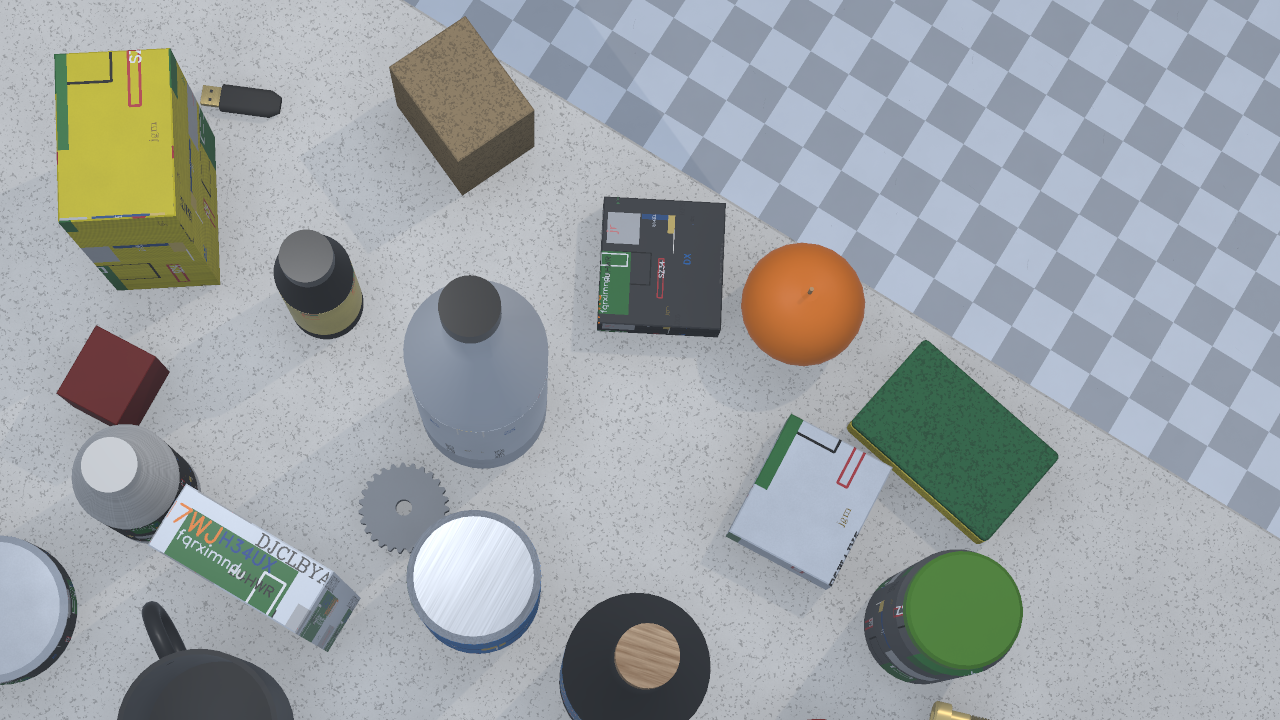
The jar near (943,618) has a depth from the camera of 4.0 ft.
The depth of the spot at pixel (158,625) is 4.1 ft.
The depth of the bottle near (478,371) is 3.7 ft.
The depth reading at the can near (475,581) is 4.1 ft.
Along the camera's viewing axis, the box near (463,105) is 4.3 ft out.
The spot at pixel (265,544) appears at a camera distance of 3.8 ft.
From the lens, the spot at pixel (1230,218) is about 7.8 ft away.
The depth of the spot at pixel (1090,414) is 7.7 ft.
